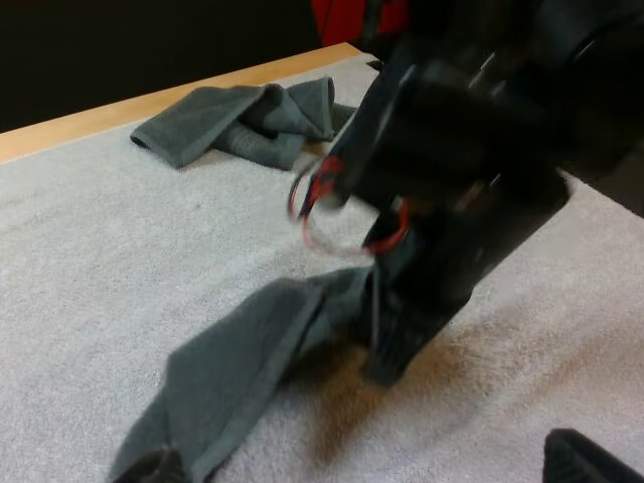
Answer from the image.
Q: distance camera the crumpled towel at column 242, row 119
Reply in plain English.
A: The camera is 67.2 cm from the crumpled towel at column 242, row 119.
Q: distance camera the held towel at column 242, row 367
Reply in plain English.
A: The camera is 44.6 cm from the held towel at column 242, row 367.
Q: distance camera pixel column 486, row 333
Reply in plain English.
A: The camera is 51.5 cm from pixel column 486, row 333.
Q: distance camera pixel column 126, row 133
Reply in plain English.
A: The camera is 65.4 cm from pixel column 126, row 133.
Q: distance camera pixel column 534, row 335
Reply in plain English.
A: The camera is 52.4 cm from pixel column 534, row 335.
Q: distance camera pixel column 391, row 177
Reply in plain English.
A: The camera is 27.9 cm from pixel column 391, row 177.
